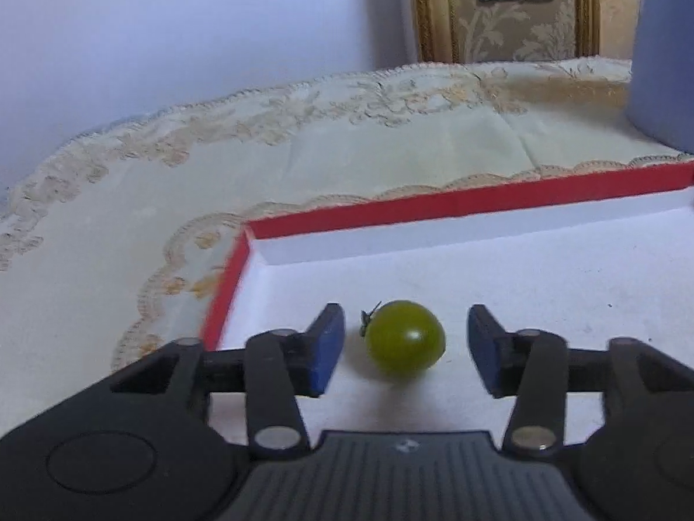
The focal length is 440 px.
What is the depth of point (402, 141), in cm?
39.4
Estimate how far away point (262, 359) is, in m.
0.085
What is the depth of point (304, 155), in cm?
39.2
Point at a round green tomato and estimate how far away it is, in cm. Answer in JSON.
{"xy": [403, 337], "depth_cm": 18.0}
